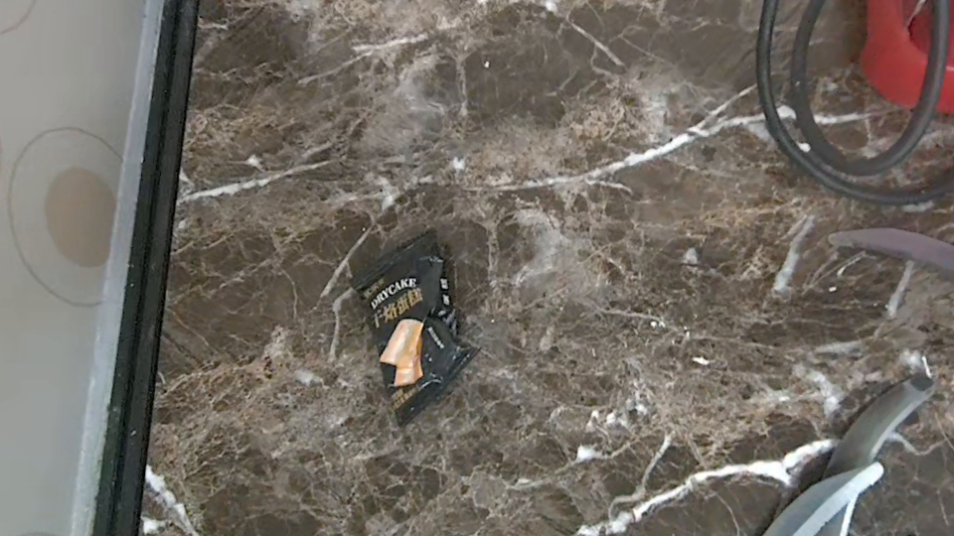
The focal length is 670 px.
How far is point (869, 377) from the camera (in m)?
0.315
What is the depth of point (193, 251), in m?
0.383
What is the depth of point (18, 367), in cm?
36.4
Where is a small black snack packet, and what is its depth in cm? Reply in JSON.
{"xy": [401, 288], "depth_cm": 33.6}
